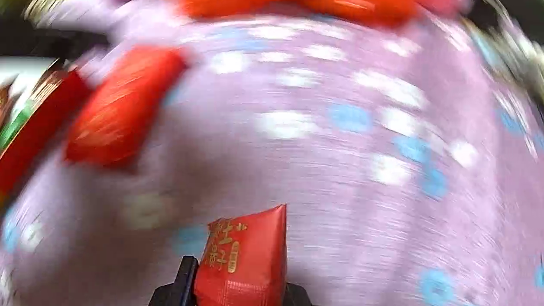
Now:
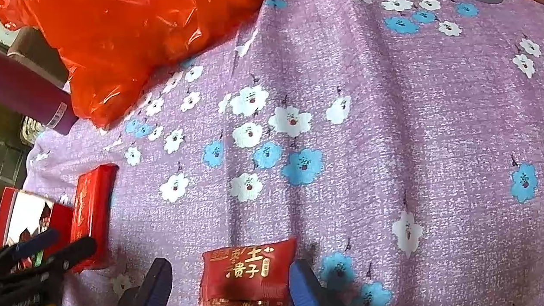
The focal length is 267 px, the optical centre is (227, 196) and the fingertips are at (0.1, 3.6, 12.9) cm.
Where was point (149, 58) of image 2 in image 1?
out of view
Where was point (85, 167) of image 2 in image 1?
[146, 42]
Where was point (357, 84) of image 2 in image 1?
[484, 149]
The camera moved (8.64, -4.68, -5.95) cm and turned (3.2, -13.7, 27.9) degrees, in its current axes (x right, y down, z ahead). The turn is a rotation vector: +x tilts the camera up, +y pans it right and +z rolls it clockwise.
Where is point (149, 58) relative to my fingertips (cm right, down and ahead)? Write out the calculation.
Match in image 1: out of view, so can't triangulate
Estimated depth ~ 23.2 cm
Right of the camera ~ -7.8 cm
Down from the camera ~ -13.6 cm
Offset = (right, down, depth) - fingertips = (-7.8, -13.6, 23.2) - (0.1, 3.6, 12.9) = (-7.9, -17.2, 10.3) cm
Between the fingers? no
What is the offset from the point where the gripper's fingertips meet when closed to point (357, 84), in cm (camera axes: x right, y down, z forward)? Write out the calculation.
Match in image 1: (484, 149)
Lens distortion: too large to triangulate
Estimated depth ~ 13.8 cm
Right of the camera ~ 7.9 cm
Down from the camera ~ -6.8 cm
Offset = (right, down, depth) - fingertips = (7.9, -6.8, 13.8) - (0.1, 3.6, 12.9) = (7.8, -10.4, 0.9) cm
Between the fingers? no
